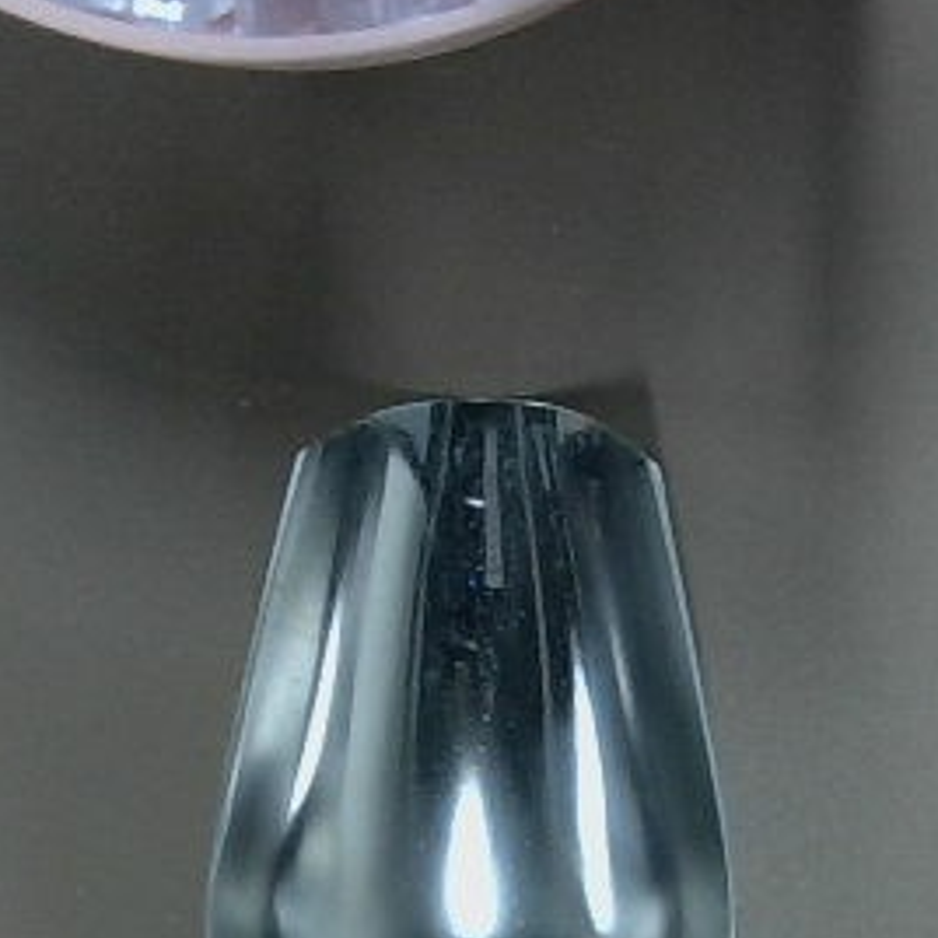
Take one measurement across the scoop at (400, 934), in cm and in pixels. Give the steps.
Real size ≈ 9.7 cm
Opposite edges: (208, 934), (729, 934)
Size in the image = 729 - 208 = 521 px
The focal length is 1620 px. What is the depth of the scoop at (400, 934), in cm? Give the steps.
Distance = focal length × real size / size in the image = 1620 × 9.7 / 521 = 30.2 cm
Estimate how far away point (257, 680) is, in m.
0.30
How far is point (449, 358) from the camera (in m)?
0.32
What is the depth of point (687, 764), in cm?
30.9
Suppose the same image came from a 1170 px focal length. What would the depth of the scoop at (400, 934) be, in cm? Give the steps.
Distance = focal length × real size / size in the image = 1170 × 9.7 / 521 = 21.8 cm
